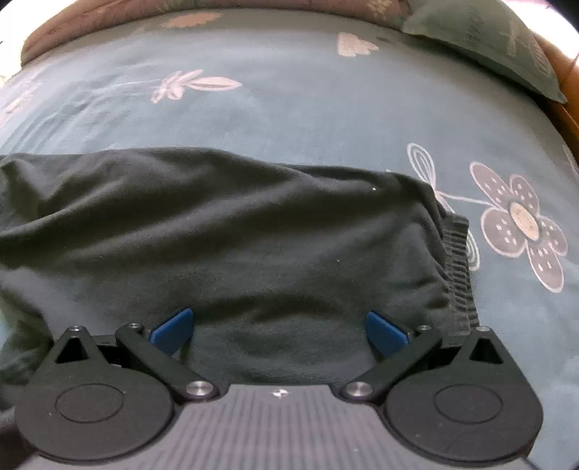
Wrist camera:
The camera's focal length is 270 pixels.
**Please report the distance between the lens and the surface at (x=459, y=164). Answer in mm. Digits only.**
215

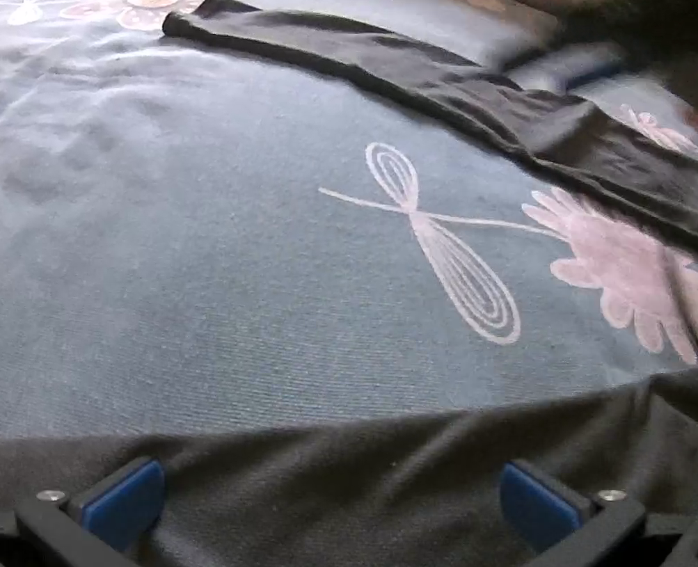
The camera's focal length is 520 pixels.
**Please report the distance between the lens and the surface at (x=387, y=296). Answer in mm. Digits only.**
212

